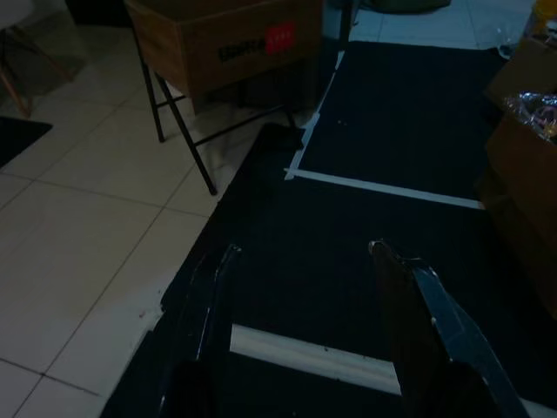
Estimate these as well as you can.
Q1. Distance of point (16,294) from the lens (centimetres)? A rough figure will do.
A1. 96 cm from the camera.

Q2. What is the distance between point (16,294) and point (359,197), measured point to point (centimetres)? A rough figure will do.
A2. They're about 103 cm apart.

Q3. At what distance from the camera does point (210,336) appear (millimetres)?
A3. Roughly 70 mm.

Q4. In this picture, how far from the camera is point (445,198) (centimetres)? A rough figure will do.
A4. Around 112 cm.

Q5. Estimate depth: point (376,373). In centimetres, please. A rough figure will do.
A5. 76 cm.

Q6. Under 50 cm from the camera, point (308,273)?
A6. no

